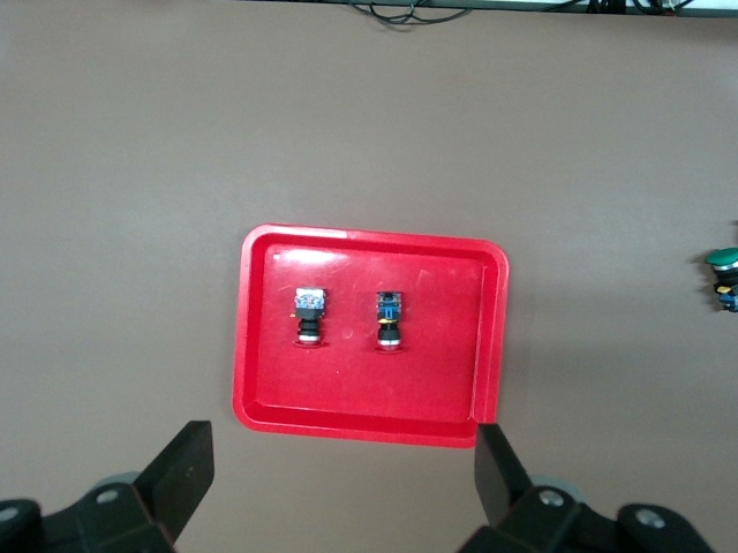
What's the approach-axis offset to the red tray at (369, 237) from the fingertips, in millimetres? That'd be 402 mm.
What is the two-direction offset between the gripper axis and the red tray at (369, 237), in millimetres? Move the gripper 6 mm to the right and 82 mm up.
